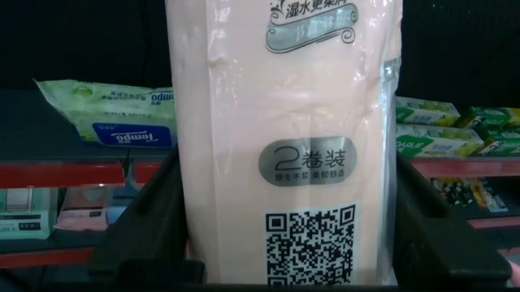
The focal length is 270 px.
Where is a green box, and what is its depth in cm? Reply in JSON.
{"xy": [425, 141], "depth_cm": 49.7}
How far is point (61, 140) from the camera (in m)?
0.394
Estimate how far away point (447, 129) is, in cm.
52.2
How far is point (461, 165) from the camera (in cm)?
55.0
